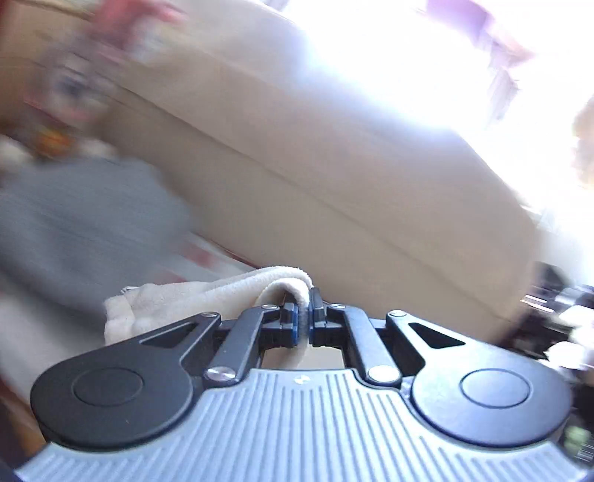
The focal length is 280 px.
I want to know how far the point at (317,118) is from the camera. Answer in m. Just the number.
0.543

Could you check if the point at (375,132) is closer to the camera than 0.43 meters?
nope

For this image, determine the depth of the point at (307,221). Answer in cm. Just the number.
61.1

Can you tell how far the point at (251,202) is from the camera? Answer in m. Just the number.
0.594

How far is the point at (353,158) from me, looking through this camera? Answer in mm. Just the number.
567

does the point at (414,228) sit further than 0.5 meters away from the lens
yep

